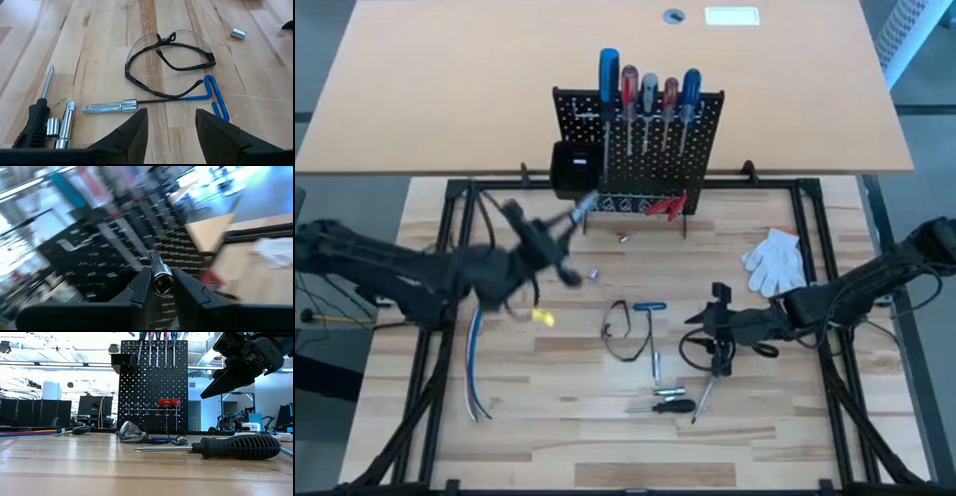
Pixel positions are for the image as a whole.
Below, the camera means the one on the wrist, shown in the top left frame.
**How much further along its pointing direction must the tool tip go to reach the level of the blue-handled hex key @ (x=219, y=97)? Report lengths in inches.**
Approximately 4.6 inches.

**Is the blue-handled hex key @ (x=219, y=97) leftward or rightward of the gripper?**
Right.

